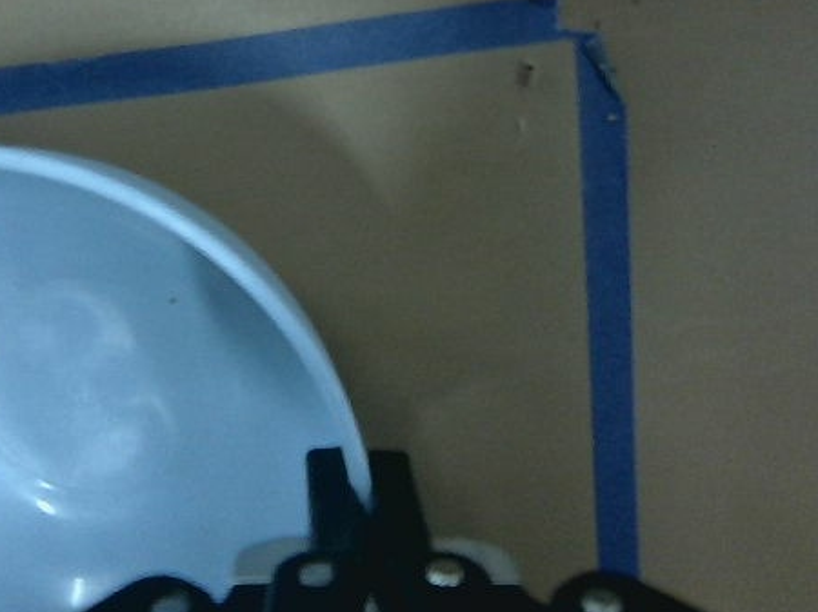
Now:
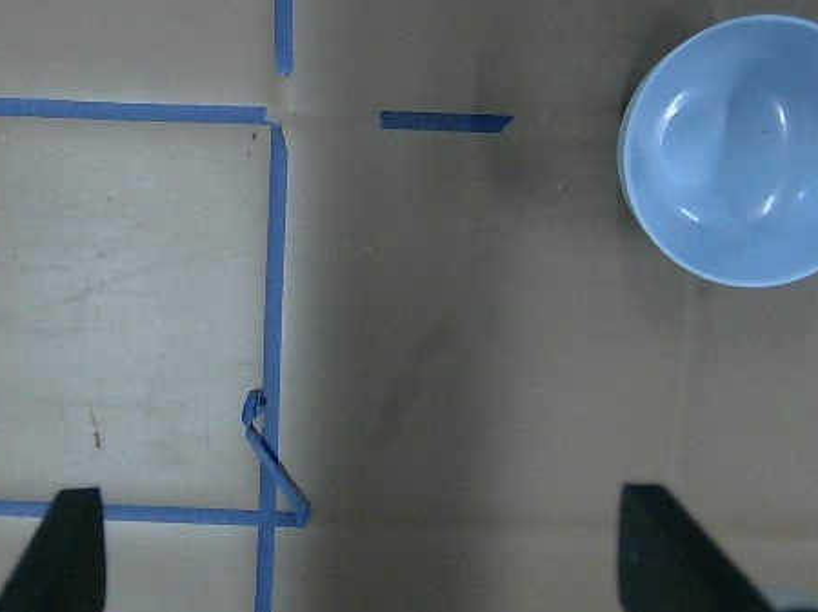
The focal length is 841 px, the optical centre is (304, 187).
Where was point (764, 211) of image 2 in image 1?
out of view
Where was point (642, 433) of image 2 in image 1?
out of view
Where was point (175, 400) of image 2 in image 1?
out of view
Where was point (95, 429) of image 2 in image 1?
out of view
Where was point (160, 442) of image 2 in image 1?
out of view
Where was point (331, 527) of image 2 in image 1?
out of view
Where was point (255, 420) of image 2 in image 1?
out of view
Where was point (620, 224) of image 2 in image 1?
out of view
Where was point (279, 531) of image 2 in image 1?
out of view
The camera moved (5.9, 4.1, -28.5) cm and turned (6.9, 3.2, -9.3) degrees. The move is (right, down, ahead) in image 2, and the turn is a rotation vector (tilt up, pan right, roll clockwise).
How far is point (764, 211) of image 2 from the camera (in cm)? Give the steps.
In image 1: out of view, so can't triangulate
Depth ≈ 45.6 cm
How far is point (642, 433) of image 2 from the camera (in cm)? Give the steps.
In image 1: out of view, so can't triangulate
Depth ≈ 48.9 cm
